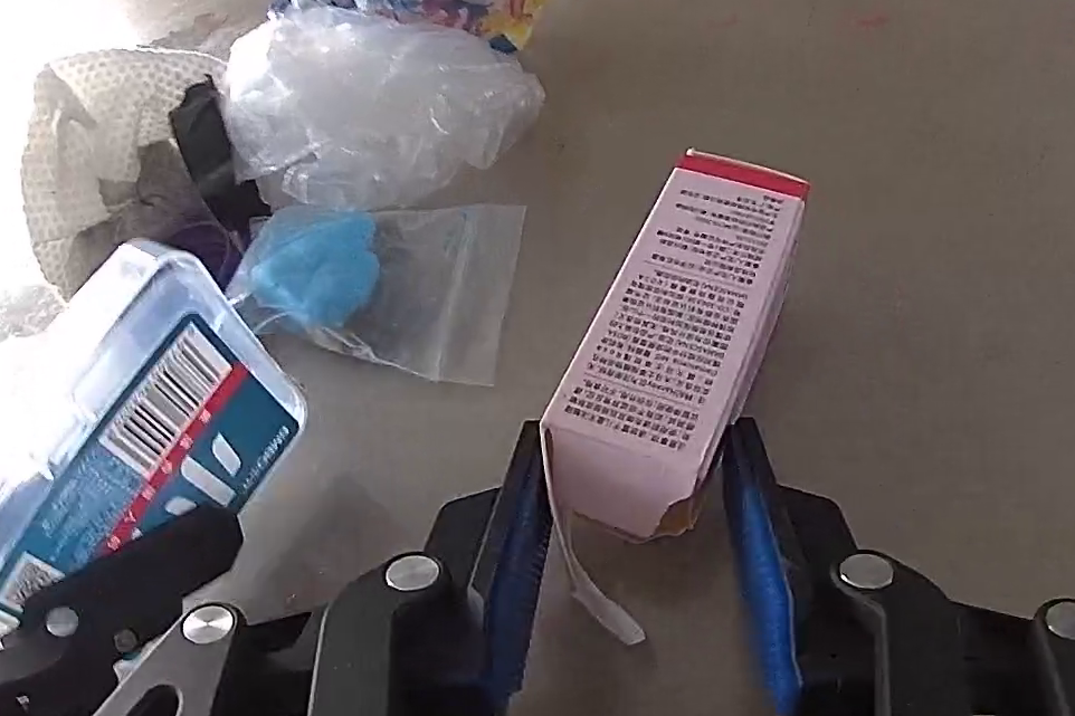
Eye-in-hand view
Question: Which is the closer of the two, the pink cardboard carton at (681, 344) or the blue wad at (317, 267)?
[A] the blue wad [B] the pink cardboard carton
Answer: [B]

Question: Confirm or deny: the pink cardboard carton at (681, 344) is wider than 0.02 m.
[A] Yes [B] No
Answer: [A]

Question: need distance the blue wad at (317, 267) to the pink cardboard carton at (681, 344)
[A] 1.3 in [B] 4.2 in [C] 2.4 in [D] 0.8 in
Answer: [B]

